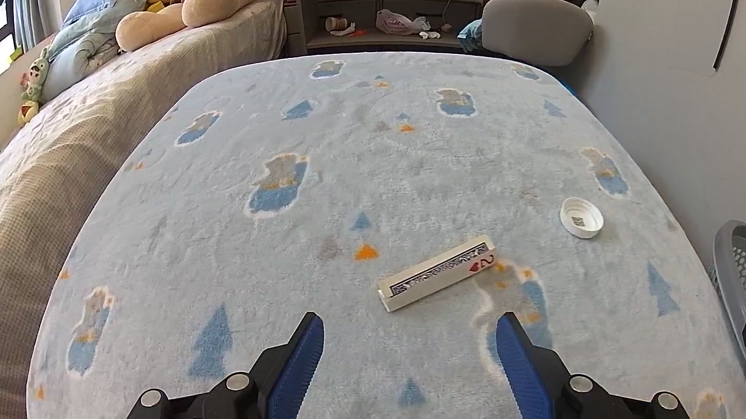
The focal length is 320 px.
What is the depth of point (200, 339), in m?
0.169
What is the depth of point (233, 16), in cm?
77.0
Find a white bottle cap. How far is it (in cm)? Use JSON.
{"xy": [582, 218], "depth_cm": 25.3}
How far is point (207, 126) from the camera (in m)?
0.338
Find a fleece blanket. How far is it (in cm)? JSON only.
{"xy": [356, 183], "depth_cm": 26.7}
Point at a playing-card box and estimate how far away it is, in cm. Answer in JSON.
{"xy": [438, 274], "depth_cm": 19.6}
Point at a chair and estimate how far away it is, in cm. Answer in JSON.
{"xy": [535, 29], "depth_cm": 69.1}
